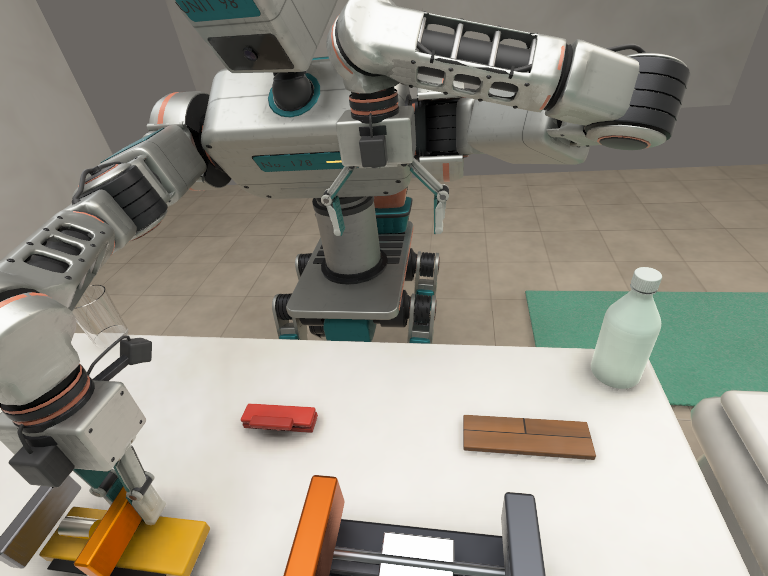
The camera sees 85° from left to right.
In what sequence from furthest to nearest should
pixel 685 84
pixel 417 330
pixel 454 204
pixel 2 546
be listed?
pixel 454 204 → pixel 417 330 → pixel 685 84 → pixel 2 546

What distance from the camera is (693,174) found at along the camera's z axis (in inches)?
105.54

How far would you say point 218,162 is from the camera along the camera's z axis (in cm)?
86.7

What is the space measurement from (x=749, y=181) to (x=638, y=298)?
2.832m

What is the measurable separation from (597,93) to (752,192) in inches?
107.85

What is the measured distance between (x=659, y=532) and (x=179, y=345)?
29.74 inches

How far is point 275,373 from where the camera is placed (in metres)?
0.689

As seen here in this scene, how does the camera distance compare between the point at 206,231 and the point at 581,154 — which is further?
the point at 206,231

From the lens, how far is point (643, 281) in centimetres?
50.7

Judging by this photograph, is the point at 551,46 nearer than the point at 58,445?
No

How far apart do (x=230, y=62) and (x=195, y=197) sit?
2.784 metres

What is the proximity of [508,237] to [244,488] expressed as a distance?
2.043 metres

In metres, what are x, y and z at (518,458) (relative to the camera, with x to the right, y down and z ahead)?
(0.170, 0.215, 0.532)

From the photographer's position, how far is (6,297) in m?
0.322

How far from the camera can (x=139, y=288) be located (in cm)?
227.9

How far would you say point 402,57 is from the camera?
47.3 centimetres

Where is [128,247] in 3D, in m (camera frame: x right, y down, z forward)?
(-1.619, -0.257, 2.669)

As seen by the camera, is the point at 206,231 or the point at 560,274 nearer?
the point at 560,274

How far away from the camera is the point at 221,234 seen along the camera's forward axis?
2.681 m

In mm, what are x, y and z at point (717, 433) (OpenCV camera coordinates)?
(733, 320, 926)

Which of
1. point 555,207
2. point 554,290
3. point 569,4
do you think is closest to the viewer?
point 554,290

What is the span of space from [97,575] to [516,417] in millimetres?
507

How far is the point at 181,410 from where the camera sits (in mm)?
648
